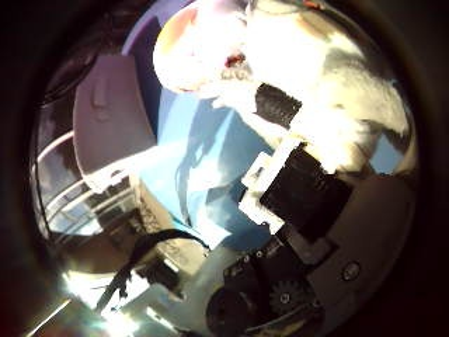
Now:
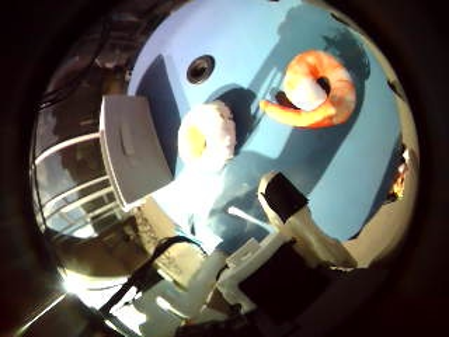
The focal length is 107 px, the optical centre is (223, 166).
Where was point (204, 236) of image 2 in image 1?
[203, 229]
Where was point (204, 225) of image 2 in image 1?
[202, 215]
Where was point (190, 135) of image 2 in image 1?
[172, 27]
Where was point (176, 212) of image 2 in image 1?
[166, 197]
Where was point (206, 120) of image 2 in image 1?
out of view
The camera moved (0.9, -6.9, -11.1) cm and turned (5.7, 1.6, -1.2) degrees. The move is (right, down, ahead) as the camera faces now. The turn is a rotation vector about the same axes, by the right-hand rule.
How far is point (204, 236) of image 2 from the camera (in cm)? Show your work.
In image 1: (203, 229)
Lens distortion: too large to triangulate
Estimated depth ≈ 34.2 cm
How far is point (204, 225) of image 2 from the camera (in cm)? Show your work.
In image 1: (202, 215)
Lens distortion: too large to triangulate
Estimated depth ≈ 31.7 cm
